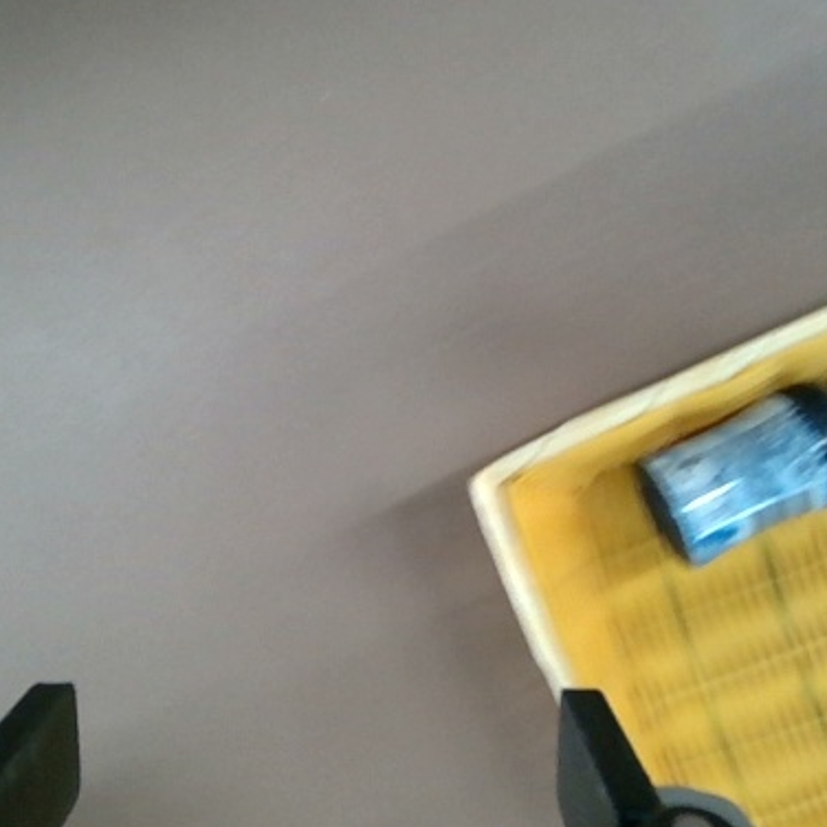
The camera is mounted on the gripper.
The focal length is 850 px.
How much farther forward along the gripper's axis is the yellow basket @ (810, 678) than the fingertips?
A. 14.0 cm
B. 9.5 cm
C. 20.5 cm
C.
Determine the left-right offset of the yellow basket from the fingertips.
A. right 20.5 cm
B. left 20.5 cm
A.
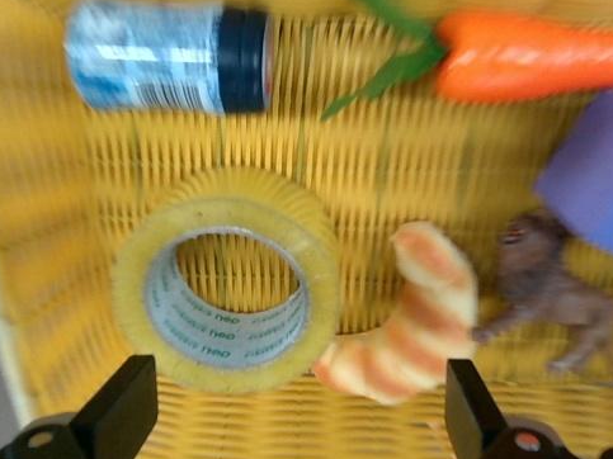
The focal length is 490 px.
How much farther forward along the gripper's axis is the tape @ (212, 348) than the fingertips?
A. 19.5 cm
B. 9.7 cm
B.
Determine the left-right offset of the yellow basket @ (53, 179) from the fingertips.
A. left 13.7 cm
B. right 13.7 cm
A.
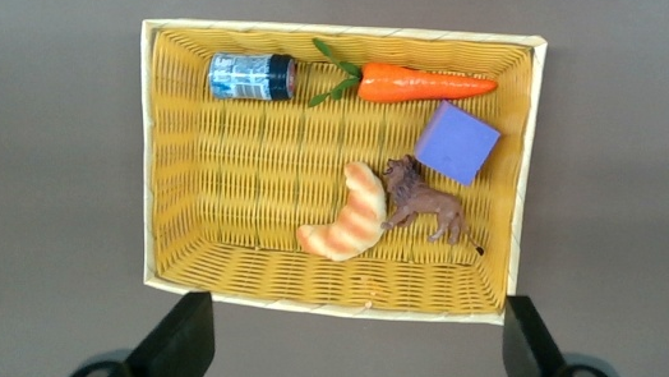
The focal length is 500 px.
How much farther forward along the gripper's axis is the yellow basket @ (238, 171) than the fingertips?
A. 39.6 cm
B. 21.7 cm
A.
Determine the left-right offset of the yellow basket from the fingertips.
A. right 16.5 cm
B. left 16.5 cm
B.
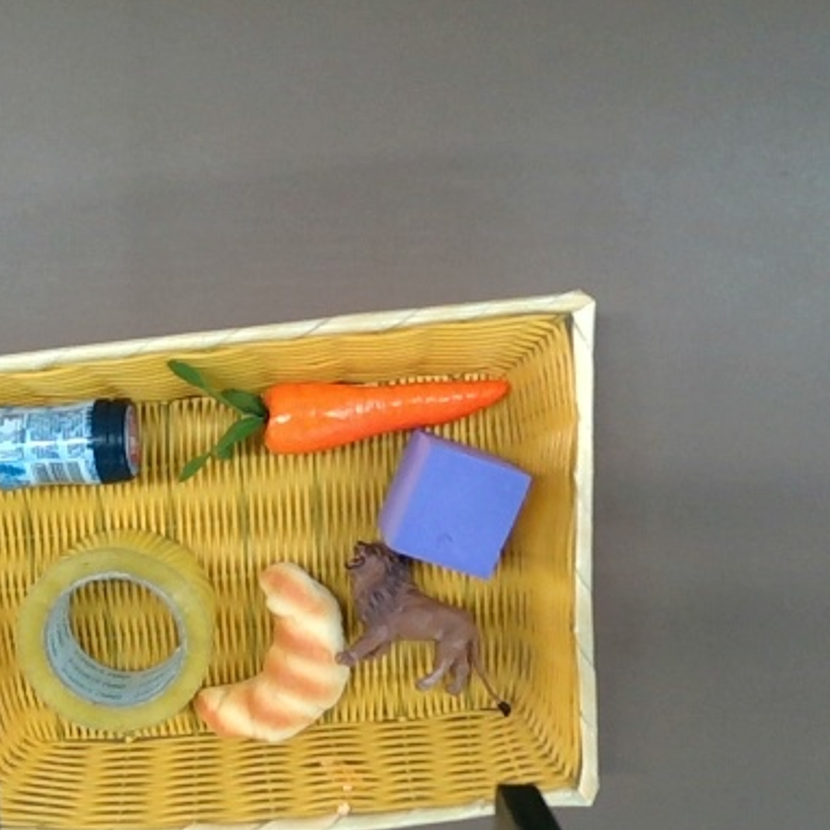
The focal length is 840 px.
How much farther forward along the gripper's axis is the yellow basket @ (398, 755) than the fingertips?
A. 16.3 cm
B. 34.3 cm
B.
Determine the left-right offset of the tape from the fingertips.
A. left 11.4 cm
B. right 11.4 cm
A.
